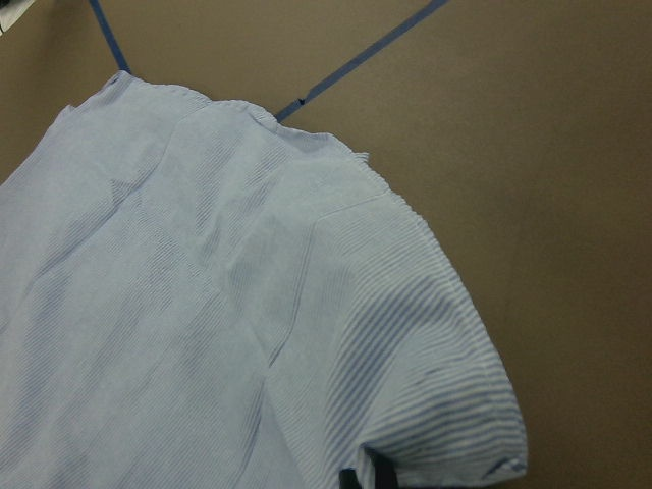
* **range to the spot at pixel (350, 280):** 20.1 cm.
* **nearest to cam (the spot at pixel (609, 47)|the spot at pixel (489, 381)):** The spot at pixel (489, 381).
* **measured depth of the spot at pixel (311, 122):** 39.0 cm.
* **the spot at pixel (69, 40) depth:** 55.3 cm.
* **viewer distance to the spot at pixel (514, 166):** 31.9 cm.
